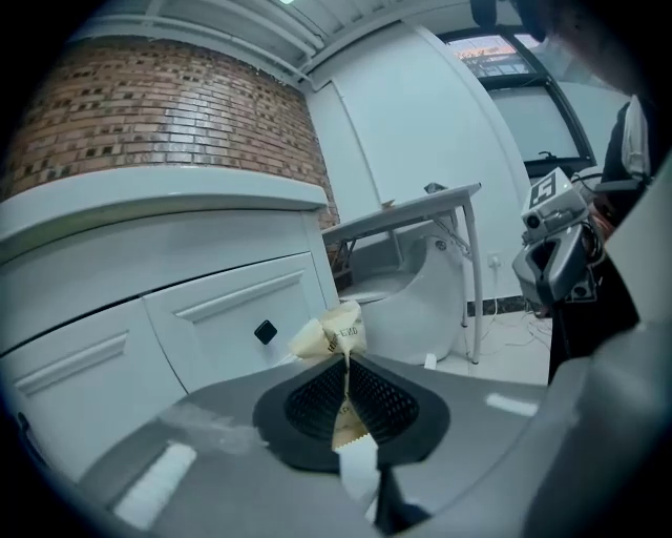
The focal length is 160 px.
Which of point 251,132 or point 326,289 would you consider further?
point 251,132

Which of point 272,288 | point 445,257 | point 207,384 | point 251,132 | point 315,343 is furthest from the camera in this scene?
point 251,132

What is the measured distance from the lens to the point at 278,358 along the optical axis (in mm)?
241

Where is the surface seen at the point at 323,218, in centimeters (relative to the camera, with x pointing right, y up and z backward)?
(-11.3, 41.6, -119.1)

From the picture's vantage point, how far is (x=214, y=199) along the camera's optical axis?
18.0 cm

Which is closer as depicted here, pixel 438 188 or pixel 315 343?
pixel 315 343

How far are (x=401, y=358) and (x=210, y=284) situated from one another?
73.9cm

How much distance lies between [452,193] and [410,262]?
0.469m

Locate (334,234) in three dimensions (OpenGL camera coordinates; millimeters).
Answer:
(-17, 151, -642)

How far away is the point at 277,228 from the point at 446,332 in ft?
2.419

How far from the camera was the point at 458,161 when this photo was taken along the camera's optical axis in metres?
0.783

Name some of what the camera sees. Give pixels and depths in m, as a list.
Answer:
- packet (332, 334): 0.107 m

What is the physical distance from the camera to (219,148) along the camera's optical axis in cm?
57.3

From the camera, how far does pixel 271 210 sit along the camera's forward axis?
0.909 ft

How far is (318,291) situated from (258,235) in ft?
0.549

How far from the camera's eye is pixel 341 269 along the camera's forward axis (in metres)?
1.064

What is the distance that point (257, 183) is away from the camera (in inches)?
9.05

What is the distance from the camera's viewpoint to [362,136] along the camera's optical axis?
1.058m
